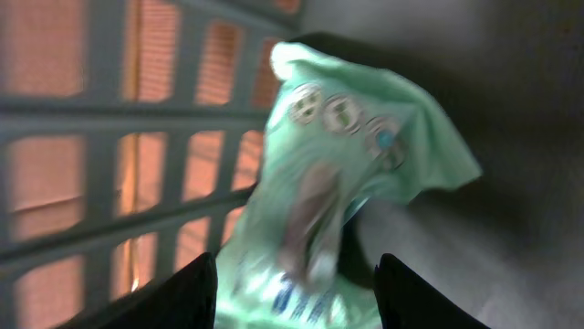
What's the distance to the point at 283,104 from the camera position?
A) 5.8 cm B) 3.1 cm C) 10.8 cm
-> C) 10.8 cm
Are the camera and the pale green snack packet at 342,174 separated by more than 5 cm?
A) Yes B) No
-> A) Yes
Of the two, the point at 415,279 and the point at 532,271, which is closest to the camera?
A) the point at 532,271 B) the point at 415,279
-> B) the point at 415,279
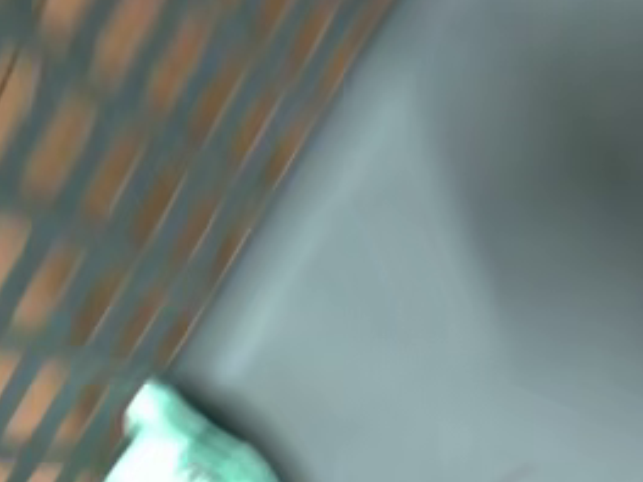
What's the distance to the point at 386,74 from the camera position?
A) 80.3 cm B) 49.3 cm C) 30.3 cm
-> C) 30.3 cm
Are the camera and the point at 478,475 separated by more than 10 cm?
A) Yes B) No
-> A) Yes
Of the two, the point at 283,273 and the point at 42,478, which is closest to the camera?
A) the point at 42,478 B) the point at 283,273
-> A) the point at 42,478
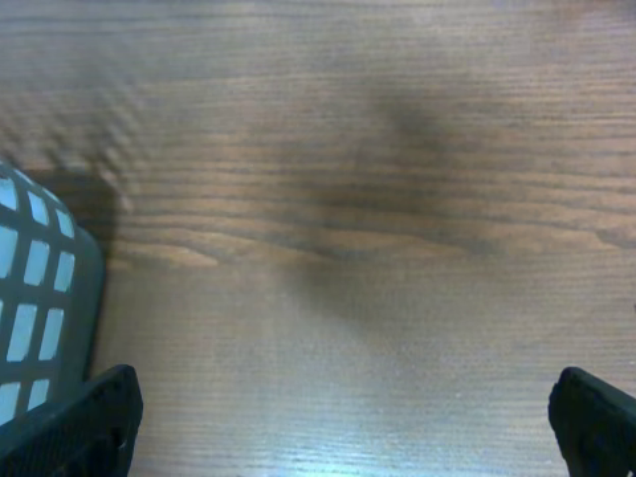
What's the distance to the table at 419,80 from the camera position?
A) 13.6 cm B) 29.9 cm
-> B) 29.9 cm
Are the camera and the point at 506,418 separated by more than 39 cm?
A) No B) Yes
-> A) No
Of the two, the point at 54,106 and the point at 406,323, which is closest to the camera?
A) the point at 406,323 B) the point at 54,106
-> A) the point at 406,323
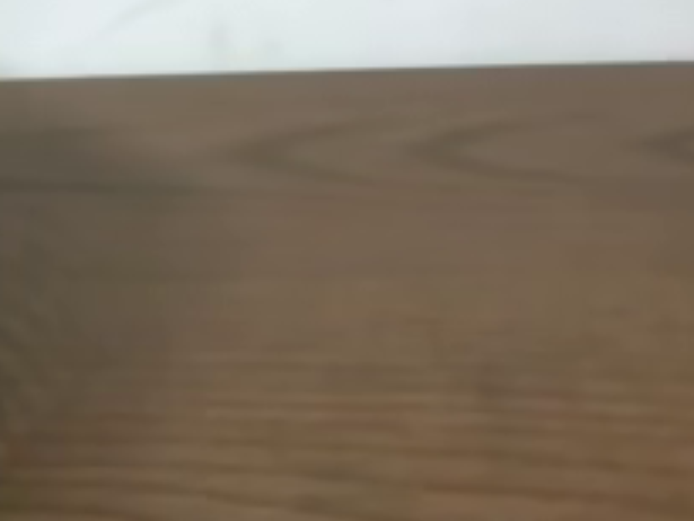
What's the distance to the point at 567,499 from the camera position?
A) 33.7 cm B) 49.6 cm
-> A) 33.7 cm
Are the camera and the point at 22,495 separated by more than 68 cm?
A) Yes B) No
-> B) No
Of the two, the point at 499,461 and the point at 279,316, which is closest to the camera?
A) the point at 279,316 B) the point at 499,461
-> B) the point at 499,461
